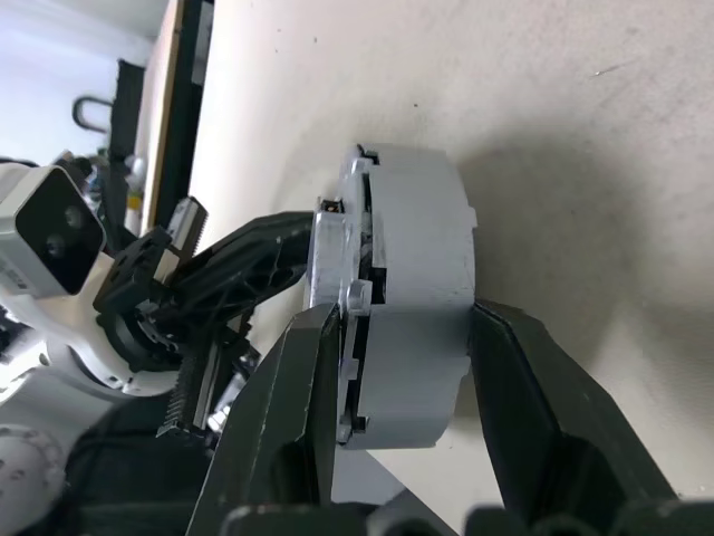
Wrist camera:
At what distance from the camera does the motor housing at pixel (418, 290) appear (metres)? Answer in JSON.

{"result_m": 0.090}

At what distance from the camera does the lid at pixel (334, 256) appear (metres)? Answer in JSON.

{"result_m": 0.105}

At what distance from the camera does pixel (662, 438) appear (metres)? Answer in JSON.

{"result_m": 0.087}

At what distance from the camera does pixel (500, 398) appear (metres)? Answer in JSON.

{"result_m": 0.076}

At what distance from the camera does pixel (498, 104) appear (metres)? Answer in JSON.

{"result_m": 0.127}

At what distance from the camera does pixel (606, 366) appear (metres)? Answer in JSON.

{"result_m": 0.096}

